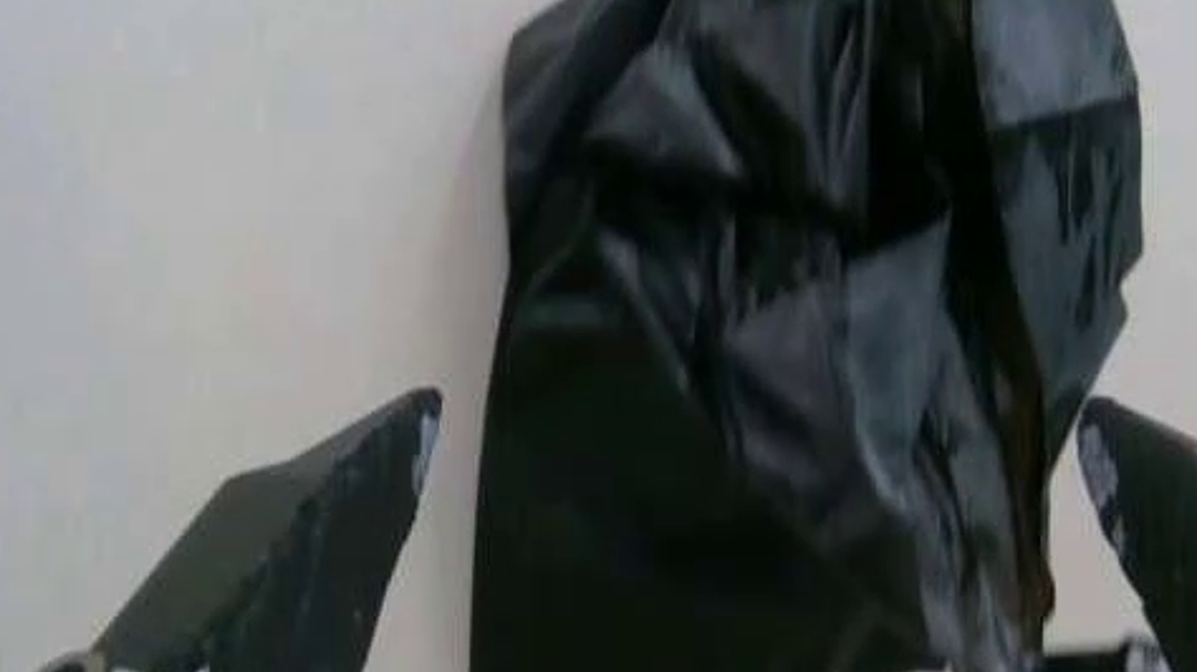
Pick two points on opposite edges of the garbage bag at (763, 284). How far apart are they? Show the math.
True size ≈ 27.0 cm
Opposite edges: (511, 268), (1123, 307)
Apparent size = √((1123 − 511)² + (307 − 268)²) = 613 px
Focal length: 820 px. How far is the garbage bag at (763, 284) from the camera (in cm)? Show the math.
Depth = focal length × true size / apparent size = 820 × 27.0 / 613 = 36.1 cm
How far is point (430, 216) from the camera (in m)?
0.354
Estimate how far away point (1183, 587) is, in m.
0.103
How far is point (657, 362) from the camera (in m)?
0.364
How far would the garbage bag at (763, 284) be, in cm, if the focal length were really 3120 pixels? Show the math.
Depth = focal length × true size / apparent size = 3120 × 27.0 / 613 = 137.4 cm
